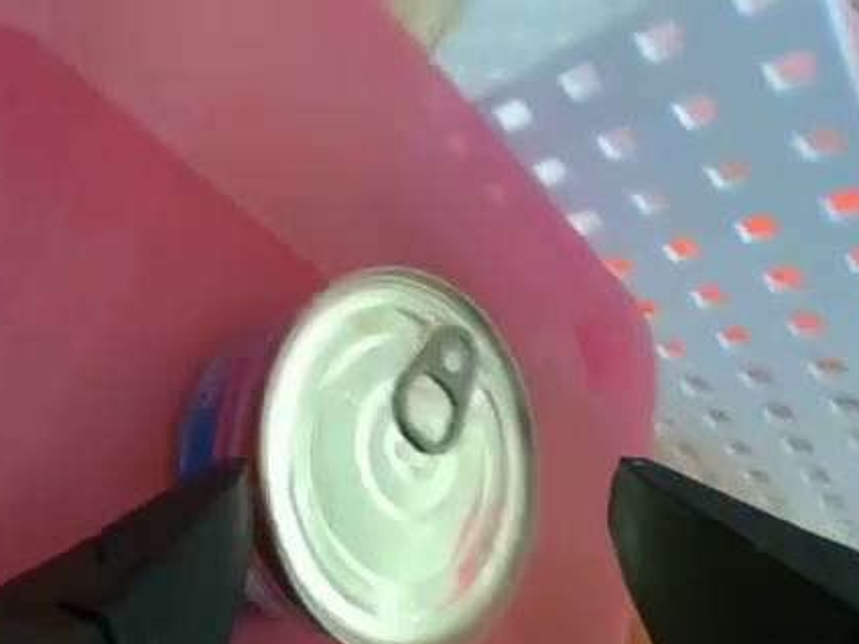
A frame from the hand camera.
Q1. Is the upright can near (392, 488) less than 2 inches from where the fingers end? Reply YES or NO.
A1. YES

